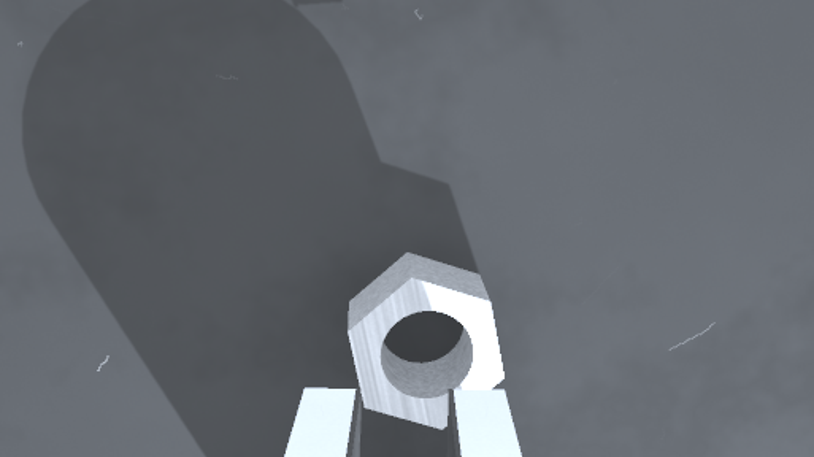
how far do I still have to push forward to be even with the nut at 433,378 About 55 millimetres, forward only.
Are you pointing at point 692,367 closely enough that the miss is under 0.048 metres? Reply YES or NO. NO
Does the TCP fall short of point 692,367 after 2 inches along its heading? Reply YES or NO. YES
